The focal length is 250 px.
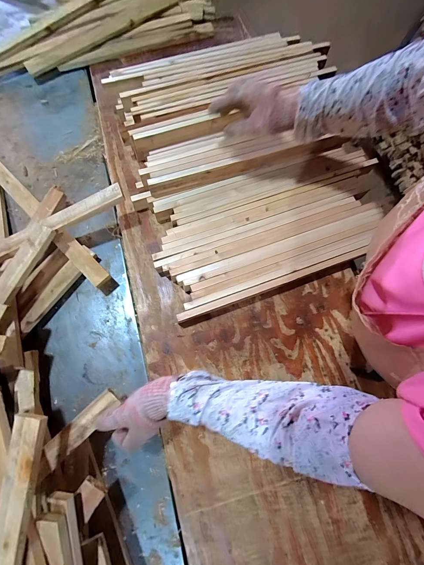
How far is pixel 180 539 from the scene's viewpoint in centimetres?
42.5

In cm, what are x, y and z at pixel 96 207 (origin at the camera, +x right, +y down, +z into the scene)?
(-24.2, -15.5, 51.9)

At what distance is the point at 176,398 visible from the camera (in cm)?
35.4

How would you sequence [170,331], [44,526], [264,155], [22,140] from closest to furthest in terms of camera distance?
[44,526] < [170,331] < [264,155] < [22,140]

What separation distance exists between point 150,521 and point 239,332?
0.390 metres

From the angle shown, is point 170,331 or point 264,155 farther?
point 264,155

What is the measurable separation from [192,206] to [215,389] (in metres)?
0.397

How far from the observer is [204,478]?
0.445 metres

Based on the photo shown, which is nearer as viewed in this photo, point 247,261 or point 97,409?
point 97,409

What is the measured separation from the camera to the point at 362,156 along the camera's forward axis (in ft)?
2.044

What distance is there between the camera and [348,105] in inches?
16.91

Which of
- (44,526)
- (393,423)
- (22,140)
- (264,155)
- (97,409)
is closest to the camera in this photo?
(393,423)

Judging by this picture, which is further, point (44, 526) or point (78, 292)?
point (78, 292)

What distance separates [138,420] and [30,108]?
88.1 cm

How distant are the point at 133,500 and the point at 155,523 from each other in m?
0.057

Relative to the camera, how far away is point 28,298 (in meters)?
0.524

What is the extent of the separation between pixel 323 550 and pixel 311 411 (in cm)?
34.5

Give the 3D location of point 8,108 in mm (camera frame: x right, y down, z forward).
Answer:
(-584, -495, 715)

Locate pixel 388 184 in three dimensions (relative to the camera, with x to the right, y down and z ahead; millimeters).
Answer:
(847, -468, 1257)

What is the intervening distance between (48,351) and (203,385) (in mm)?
371

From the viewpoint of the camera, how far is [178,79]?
24.86 inches

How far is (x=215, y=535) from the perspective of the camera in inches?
16.47

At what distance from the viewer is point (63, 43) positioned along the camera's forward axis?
723mm
